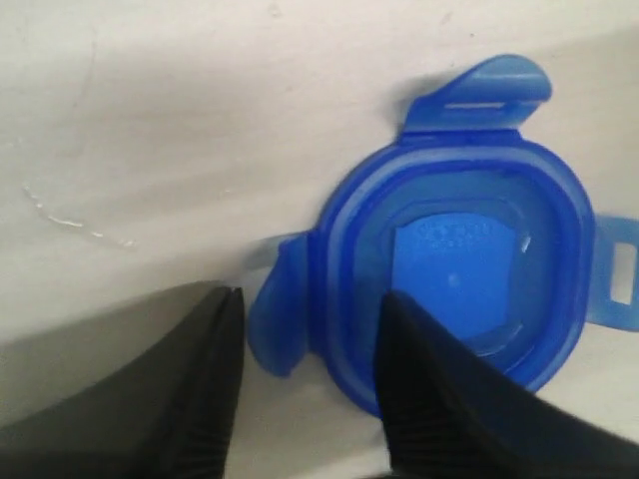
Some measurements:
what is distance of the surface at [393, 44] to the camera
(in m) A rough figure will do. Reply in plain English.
The camera sees the surface at [393, 44] at a depth of 0.12 m.

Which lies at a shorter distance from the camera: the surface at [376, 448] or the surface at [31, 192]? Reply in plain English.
Comparing how far the surface at [376, 448] and the surface at [31, 192] are from the camera, the nearer is the surface at [31, 192].

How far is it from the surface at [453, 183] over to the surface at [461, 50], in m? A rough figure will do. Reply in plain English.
The segment joining the surface at [453, 183] and the surface at [461, 50] has a length of 0.03 m.

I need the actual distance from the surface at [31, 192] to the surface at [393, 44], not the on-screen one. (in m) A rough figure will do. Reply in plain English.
The surface at [31, 192] and the surface at [393, 44] are 0.09 m apart.

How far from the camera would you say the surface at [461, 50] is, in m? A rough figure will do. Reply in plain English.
The depth of the surface at [461, 50] is 0.13 m.

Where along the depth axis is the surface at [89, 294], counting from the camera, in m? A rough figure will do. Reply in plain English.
In this image, the depth of the surface at [89, 294] is roughly 0.12 m.

